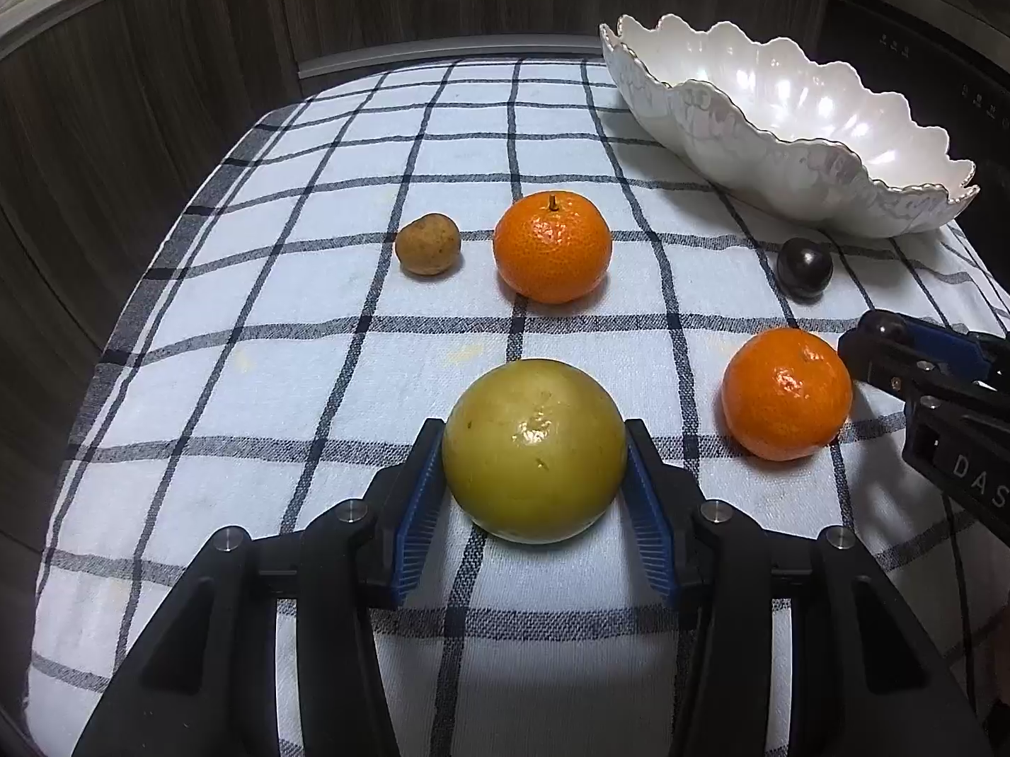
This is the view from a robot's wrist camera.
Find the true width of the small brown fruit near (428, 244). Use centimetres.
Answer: It measures about 2.8 centimetres.
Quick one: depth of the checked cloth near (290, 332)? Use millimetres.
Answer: Around 157 millimetres.
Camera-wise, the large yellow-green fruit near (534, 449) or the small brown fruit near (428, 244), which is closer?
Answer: the large yellow-green fruit
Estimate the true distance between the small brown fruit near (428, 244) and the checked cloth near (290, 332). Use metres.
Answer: 0.068 metres
